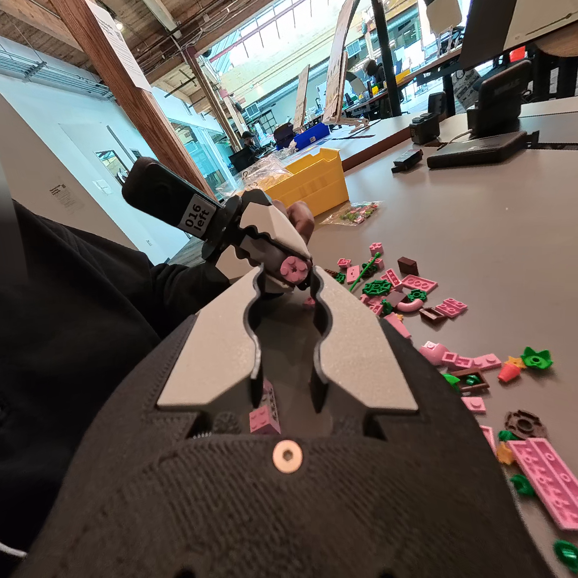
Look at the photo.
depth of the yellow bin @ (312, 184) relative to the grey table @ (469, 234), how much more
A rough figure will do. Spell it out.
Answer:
Twenty-four centimetres
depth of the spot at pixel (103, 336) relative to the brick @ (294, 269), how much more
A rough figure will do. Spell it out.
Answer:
Thirteen centimetres
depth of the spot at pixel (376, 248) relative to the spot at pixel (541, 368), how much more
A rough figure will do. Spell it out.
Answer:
Eighteen centimetres
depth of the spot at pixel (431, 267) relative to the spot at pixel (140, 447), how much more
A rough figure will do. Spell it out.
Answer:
Twenty centimetres
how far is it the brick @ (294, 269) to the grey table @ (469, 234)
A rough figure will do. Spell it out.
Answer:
Twenty-four centimetres
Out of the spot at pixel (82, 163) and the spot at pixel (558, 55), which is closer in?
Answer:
The spot at pixel (558, 55)
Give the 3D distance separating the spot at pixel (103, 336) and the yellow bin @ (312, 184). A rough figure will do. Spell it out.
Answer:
Forty-five centimetres
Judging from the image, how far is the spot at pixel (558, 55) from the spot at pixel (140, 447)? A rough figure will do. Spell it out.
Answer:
Thirty-nine centimetres
